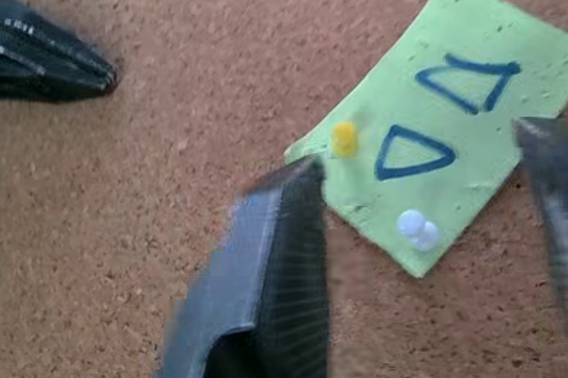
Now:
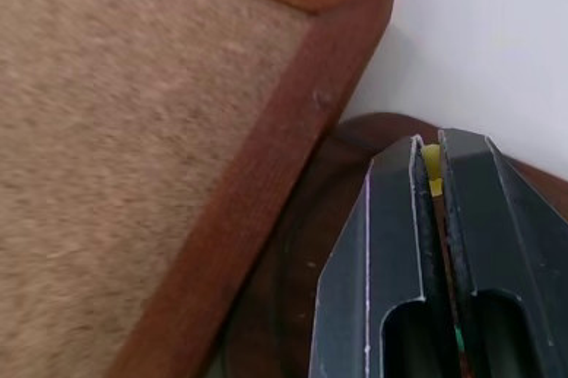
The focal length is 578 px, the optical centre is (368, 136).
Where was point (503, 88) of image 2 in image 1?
out of view
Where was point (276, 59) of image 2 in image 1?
out of view
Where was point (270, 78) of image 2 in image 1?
out of view
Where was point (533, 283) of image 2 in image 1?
on the gripper
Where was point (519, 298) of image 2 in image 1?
on the gripper
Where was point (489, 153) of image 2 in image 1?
on the gripper
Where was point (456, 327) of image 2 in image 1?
on the gripper
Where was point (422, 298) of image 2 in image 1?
on the gripper
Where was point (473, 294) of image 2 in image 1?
on the gripper
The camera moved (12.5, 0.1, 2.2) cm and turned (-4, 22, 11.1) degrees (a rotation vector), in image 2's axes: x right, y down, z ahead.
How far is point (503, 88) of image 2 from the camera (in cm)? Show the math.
In image 1: out of view, so can't triangulate
Depth: about 17.2 cm
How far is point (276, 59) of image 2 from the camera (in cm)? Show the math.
In image 1: out of view, so can't triangulate
Depth: about 16.0 cm
